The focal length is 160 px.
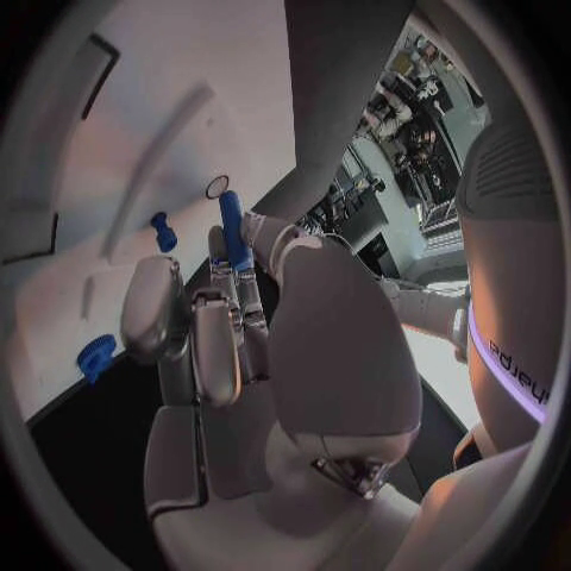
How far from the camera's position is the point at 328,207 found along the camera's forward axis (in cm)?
72.1

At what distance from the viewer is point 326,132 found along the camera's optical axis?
6.60 inches

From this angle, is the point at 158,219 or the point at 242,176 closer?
the point at 158,219

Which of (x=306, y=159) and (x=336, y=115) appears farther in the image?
(x=306, y=159)

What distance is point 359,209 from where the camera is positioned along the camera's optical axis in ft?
4.45

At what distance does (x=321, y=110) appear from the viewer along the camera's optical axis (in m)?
0.12

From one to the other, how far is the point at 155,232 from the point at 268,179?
5.09 inches

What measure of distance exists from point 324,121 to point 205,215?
15.6 centimetres

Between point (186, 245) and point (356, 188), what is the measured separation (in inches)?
62.90

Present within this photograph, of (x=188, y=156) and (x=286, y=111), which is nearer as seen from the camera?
(x=188, y=156)

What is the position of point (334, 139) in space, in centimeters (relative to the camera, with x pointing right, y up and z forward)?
(8.2, 17.8, 19.9)

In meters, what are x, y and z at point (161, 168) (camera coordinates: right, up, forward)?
(-0.064, 0.050, 0.062)

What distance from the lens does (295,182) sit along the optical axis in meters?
0.25

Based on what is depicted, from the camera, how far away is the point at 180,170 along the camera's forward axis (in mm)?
74

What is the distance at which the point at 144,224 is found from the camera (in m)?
0.08

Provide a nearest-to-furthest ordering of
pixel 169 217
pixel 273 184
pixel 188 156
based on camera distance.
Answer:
pixel 188 156, pixel 169 217, pixel 273 184

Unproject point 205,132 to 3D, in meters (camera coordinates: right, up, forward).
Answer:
(-0.043, 0.069, 0.069)

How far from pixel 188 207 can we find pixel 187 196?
11 millimetres

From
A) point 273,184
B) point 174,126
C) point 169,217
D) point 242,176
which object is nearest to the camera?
point 174,126

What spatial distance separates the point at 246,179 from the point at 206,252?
0.11m

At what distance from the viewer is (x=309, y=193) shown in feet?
1.24

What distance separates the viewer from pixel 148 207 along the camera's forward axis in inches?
2.84

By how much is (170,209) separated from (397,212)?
3172 millimetres
